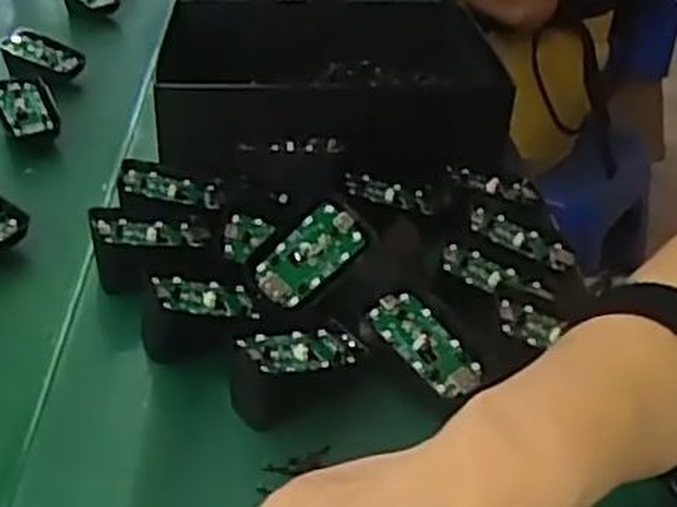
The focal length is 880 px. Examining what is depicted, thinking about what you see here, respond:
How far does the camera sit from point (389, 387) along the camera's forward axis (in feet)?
1.392

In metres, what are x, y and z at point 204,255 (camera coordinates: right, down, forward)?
(-0.075, 0.001, 0.492)

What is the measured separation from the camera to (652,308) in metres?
0.323

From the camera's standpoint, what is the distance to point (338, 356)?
0.432 meters

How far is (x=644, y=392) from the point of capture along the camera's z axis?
0.297 metres

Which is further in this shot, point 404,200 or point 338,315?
point 404,200

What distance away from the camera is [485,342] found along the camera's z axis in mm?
438

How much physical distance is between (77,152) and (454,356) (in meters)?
0.378

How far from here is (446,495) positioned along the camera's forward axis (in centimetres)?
26.9

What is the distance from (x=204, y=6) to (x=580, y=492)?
1.598 ft

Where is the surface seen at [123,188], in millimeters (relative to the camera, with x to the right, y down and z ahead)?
(-130, -39, 525)

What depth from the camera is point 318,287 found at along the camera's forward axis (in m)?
0.463

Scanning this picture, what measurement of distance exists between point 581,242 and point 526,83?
0.839 ft

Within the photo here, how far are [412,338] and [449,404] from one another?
0.124 ft

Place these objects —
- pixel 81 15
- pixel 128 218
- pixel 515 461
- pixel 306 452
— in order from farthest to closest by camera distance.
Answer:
pixel 81 15, pixel 128 218, pixel 306 452, pixel 515 461

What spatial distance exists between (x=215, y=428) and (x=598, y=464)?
0.195 meters

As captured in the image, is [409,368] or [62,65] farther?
[62,65]

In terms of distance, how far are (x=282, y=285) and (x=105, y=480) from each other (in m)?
0.133

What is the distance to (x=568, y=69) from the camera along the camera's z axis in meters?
1.063

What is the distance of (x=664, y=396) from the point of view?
0.299 metres

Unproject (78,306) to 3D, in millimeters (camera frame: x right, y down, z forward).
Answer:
(-148, 30, 495)

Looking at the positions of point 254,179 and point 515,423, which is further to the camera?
point 254,179

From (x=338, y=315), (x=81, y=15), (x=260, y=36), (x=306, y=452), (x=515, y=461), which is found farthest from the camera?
(x=81, y=15)
